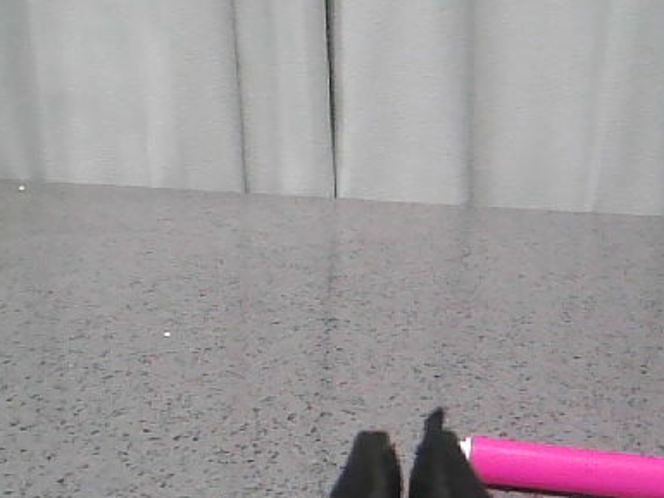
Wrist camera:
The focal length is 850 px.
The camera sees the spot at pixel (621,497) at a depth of 291 millimeters.
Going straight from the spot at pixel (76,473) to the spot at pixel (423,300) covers 218 millimeters.
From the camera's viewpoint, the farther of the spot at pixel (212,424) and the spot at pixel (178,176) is the spot at pixel (178,176).
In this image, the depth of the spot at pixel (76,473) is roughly 315 millimeters.
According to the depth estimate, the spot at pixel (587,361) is 401 millimeters from the camera.
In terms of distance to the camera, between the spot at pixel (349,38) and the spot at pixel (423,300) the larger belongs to the spot at pixel (349,38).
